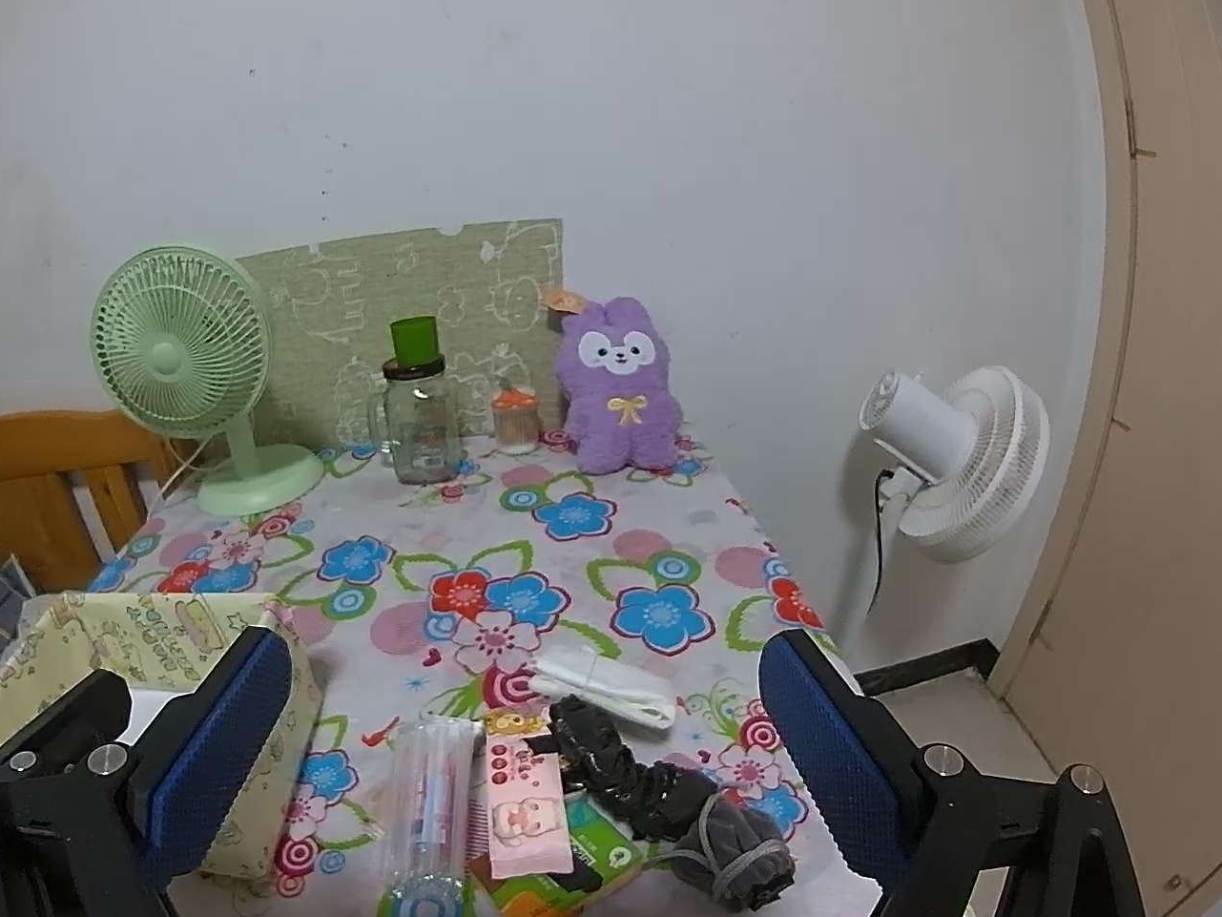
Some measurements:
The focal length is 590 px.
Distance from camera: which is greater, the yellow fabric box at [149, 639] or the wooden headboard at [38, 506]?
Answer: wooden headboard
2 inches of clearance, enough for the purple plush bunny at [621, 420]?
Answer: no
